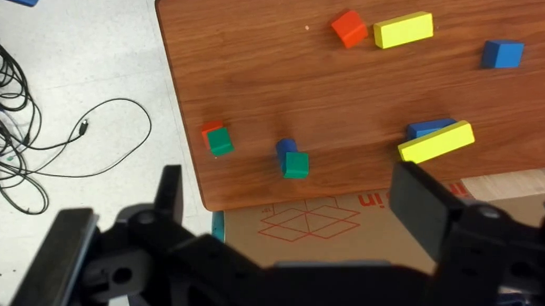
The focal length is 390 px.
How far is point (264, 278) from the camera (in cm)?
8.2
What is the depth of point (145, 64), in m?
1.343
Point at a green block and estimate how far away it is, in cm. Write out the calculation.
Position in the image: (219, 137)
Opposite edges: (215, 129), (224, 154)
Size in pixels = √((224 - 215)² + (154 - 129)²) = 27 px
Physical size ≈ 3.8 cm
Distance from the camera = focal length × physical size / size in pixels = 390 × 3.8 / 27 = 54.9 cm
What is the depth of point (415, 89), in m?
0.546
